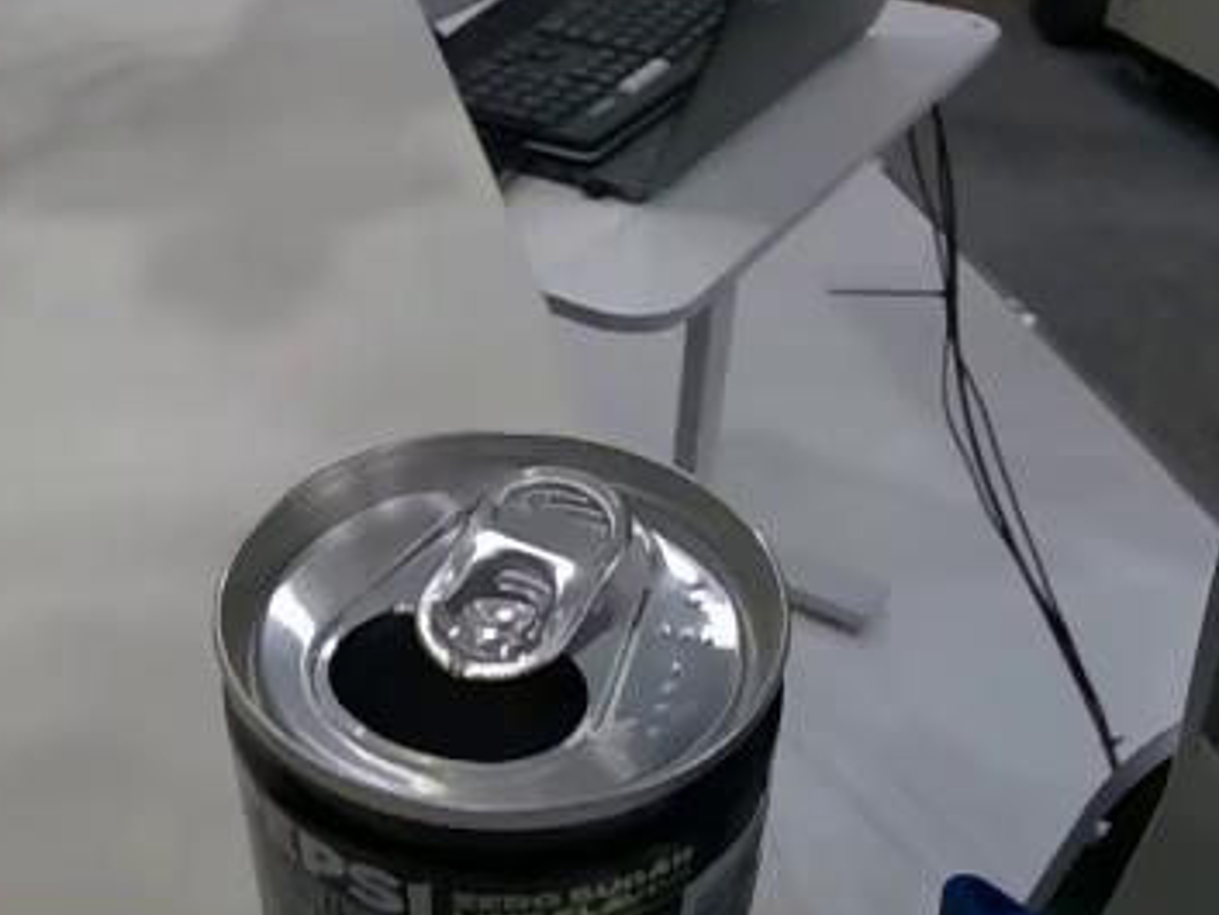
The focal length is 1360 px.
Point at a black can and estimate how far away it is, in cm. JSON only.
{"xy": [505, 882], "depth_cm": 11.0}
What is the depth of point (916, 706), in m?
1.360
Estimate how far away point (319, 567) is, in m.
0.130
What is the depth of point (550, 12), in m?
1.001
